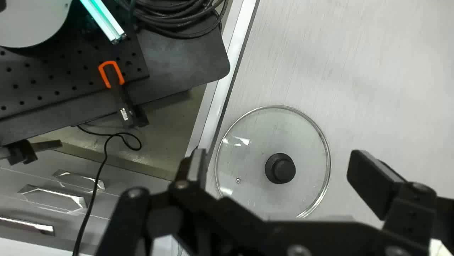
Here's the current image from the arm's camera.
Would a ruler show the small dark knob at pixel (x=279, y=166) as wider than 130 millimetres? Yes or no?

no

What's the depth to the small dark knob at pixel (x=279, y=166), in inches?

Around 19.7 inches.

